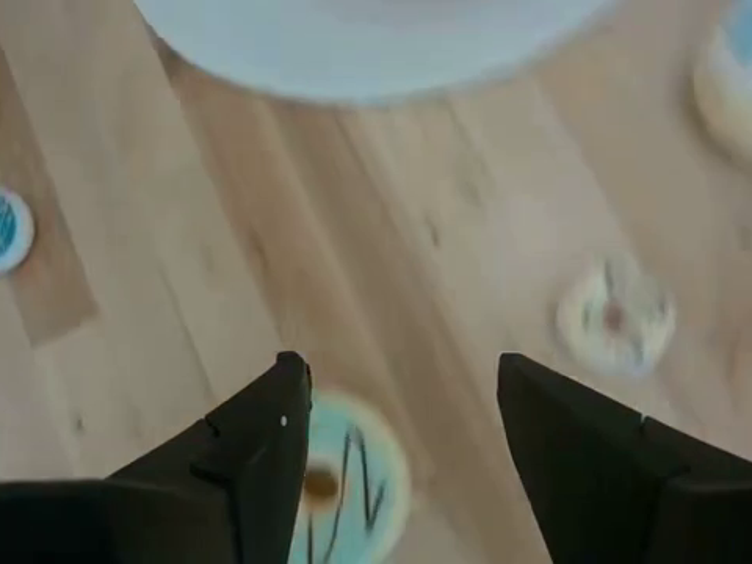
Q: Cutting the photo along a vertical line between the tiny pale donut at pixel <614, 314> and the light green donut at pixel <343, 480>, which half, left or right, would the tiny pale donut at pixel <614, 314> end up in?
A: right
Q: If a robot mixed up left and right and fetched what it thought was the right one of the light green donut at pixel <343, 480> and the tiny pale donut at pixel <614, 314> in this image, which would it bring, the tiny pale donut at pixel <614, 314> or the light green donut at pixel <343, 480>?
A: the light green donut
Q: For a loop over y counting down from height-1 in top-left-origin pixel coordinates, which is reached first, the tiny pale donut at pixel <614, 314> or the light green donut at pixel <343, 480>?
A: the light green donut
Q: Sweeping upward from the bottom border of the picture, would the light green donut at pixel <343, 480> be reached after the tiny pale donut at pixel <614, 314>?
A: no
